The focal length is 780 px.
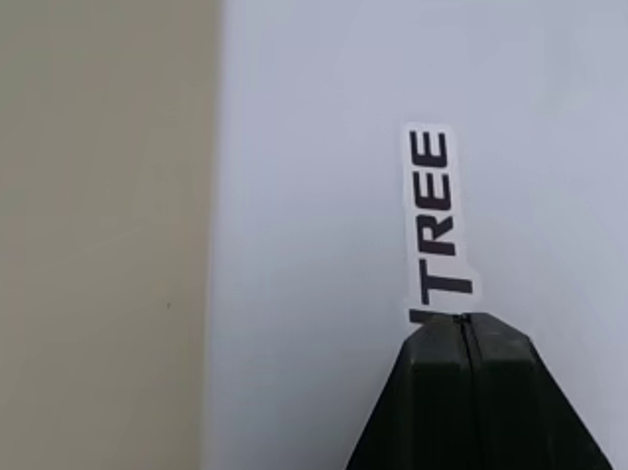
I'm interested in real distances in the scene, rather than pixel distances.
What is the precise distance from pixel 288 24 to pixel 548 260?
8.7cm

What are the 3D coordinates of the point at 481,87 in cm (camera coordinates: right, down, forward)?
(3.7, -3.3, 17.5)

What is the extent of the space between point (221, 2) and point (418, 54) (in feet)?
0.175

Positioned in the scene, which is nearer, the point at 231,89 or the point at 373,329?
the point at 373,329

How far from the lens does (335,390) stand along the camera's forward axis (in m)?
0.142

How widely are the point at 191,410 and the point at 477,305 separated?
60 millimetres

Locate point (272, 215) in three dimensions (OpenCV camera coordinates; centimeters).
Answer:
(-0.9, -0.4, 17.1)

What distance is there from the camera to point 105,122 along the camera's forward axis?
0.627 feet

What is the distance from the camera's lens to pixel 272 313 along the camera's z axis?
0.158 meters

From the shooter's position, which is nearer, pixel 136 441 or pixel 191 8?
pixel 136 441

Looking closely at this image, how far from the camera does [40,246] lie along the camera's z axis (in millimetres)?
178

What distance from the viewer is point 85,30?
20.6 centimetres

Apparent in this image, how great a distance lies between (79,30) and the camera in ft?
0.677

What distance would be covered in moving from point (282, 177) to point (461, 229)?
4.4cm

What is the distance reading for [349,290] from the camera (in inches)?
5.91

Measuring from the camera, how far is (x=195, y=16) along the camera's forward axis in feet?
0.664

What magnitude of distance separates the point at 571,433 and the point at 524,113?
100 millimetres

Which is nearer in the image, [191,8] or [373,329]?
[373,329]

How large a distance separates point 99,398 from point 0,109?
0.080m

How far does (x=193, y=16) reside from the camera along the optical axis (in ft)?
0.664

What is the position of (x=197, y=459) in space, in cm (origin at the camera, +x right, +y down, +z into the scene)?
(-2.3, 4.4, 15.2)
